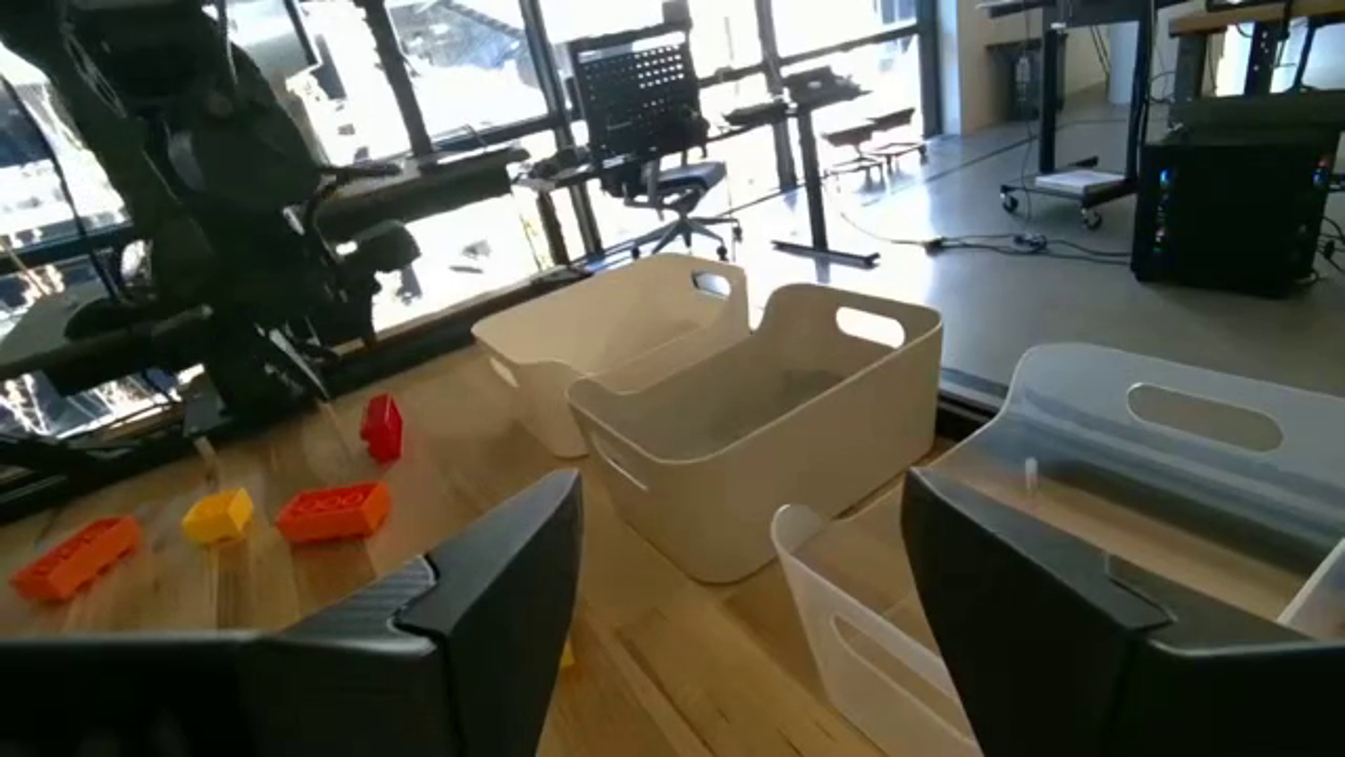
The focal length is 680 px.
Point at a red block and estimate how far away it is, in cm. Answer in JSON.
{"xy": [381, 430], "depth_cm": 53.4}
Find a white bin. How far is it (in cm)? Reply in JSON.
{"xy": [646, 312], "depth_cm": 62.6}
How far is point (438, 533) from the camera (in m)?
0.44
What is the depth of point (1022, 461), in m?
0.34
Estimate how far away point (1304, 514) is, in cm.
27.2
